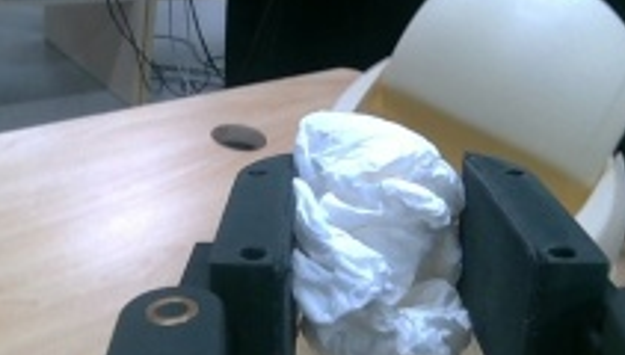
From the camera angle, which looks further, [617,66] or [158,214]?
[158,214]

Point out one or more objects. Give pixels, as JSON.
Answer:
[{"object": "wad", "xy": [377, 244]}]

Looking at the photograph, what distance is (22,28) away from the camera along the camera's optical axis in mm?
2181

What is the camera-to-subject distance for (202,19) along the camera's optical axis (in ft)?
6.611

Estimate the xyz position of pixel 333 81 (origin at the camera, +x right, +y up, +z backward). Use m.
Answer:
(0.023, 0.110, -0.730)

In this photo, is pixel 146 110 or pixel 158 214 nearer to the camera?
pixel 158 214

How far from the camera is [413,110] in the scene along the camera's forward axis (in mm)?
250

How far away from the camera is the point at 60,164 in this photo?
468mm

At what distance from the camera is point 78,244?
39.7cm

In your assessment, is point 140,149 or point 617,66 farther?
point 140,149

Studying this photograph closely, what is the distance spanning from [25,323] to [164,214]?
130mm

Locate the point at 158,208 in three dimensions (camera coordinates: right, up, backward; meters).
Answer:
(-0.108, -0.022, -0.448)

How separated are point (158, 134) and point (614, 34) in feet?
1.287

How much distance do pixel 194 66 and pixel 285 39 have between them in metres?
0.569

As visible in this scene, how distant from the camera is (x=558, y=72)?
223 mm

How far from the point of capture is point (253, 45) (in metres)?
1.611

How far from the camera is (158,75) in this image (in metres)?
1.931

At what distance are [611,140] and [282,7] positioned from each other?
136.3 cm
